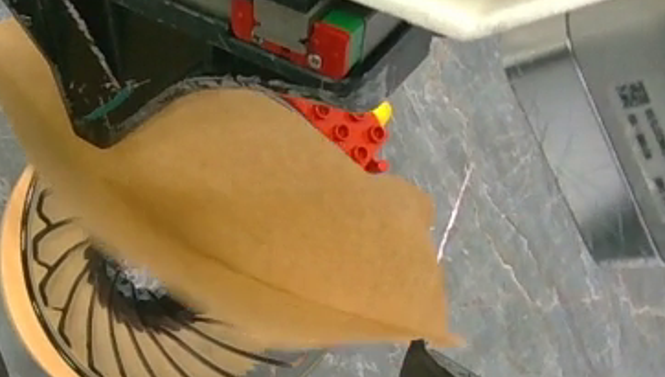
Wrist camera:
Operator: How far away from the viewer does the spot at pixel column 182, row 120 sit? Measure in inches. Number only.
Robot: 8.2
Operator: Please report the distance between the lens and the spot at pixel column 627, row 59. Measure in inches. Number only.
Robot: 3.8
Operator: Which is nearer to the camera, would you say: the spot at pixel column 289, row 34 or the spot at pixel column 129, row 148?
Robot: spot at pixel column 289, row 34
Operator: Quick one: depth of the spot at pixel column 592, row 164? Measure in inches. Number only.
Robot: 4.3
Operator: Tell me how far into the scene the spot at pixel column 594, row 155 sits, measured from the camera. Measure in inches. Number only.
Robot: 4.3
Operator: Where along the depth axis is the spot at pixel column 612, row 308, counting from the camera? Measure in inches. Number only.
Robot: 22.6
